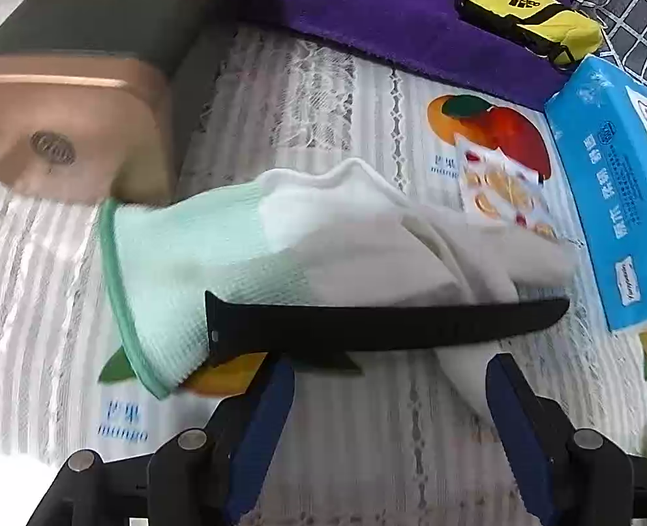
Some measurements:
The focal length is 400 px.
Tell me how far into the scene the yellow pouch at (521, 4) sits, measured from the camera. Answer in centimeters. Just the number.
20.3

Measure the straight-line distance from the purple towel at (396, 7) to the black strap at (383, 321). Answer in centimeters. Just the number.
15.5

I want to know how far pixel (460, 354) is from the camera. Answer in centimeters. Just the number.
13.5

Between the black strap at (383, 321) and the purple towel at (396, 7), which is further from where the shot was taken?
purple towel

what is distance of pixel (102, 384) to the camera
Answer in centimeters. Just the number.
11.1

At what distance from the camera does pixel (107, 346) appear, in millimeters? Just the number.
116

